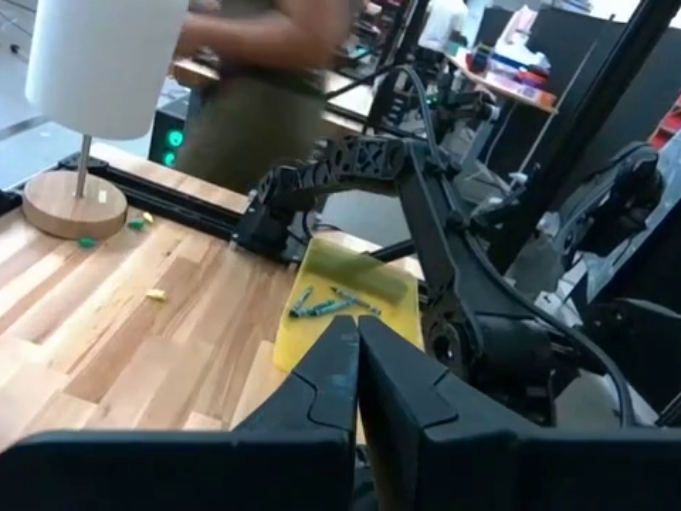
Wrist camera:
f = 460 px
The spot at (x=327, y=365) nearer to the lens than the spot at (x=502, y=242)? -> yes
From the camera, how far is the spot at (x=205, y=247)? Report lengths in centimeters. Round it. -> 75
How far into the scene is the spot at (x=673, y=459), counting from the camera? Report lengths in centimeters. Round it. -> 4
